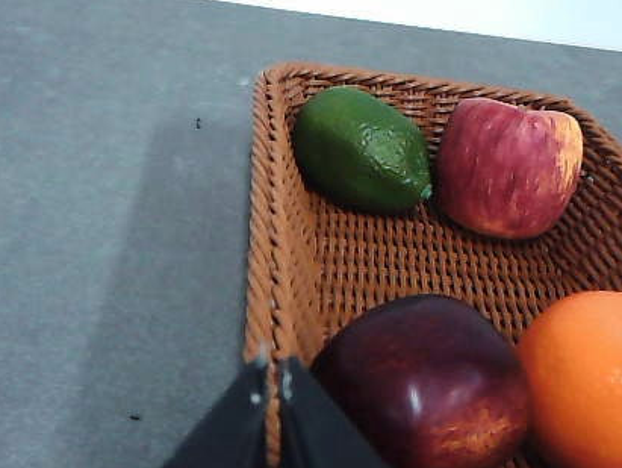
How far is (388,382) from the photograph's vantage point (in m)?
0.203

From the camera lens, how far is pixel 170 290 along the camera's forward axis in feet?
1.042

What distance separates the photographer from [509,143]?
1.101 ft

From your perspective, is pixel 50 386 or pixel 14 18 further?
pixel 14 18

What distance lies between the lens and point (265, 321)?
0.214 m

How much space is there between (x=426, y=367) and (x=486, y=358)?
0.021m

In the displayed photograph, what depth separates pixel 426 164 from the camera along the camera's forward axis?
36.0 centimetres

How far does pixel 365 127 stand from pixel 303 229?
66 millimetres

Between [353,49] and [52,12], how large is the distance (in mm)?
273

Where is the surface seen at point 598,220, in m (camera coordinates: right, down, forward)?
(0.145, -0.007, 0.357)

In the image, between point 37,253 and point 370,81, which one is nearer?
point 37,253

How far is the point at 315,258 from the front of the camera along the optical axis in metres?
0.336

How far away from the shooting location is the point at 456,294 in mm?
334

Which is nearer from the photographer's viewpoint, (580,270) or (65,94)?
(580,270)

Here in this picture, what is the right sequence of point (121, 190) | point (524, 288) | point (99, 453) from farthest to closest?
point (121, 190), point (524, 288), point (99, 453)

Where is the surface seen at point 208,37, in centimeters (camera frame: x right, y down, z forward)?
(-9.2, -17.6, 60.6)

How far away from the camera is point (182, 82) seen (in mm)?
516

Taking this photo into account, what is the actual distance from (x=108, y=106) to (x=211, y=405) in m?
0.267

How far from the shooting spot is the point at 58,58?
51.6 centimetres

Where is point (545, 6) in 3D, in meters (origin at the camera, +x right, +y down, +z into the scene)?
(0.244, -0.237, 0.724)

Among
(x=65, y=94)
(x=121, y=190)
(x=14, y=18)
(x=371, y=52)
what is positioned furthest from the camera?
(x=371, y=52)

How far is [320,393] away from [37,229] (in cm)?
26.7

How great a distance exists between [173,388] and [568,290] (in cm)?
20.0
